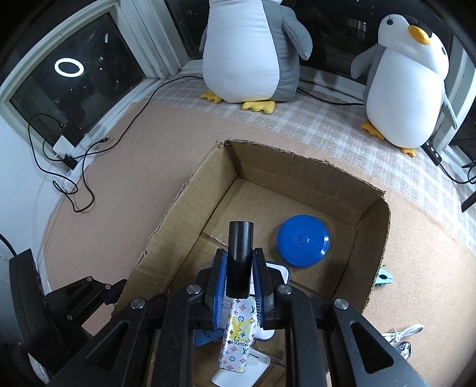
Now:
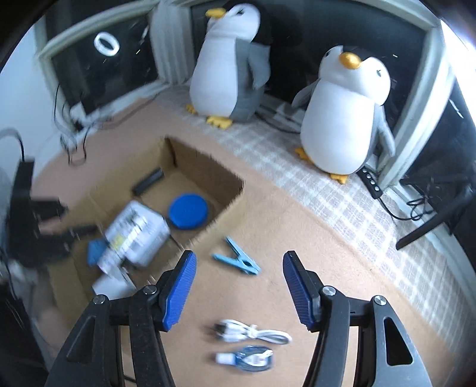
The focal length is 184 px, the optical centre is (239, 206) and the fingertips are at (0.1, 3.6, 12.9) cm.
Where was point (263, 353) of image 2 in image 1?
[405, 349]
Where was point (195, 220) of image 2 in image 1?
[319, 251]
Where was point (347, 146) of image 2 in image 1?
[423, 122]
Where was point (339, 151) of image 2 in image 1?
[417, 128]
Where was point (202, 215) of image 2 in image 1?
[325, 242]
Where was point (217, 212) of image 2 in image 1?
[338, 233]
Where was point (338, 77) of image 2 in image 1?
[410, 50]
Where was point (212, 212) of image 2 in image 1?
[330, 233]
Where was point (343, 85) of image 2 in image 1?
[416, 59]
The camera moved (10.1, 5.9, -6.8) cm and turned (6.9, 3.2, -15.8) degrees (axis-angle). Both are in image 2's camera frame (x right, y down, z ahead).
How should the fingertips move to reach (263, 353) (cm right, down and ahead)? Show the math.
Match in image 1: (405, 349)
Lens distortion: too large to triangulate
Depth by eye ~ 13.7 cm
Right of the camera ~ 2.4 cm
Down from the camera ~ 14.4 cm
Offset = (right, down, depth) - fingertips = (2.4, 14.4, 13.7) - (0.1, 3.6, 12.9) = (2.3, 10.8, 0.8) cm
Would closing now pinch that exact spot? no
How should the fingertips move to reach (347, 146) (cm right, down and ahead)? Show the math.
Match in image 1: (423, 122)
Lens distortion: too large to triangulate
Depth by eye ~ 21.7 cm
Right of the camera ~ 15.3 cm
Down from the camera ~ -8.5 cm
Offset = (right, down, depth) - fingertips = (15.3, -8.5, 21.7) - (0.1, 3.6, 12.9) = (15.2, -12.1, 8.8) cm
Would closing now pinch that exact spot? no
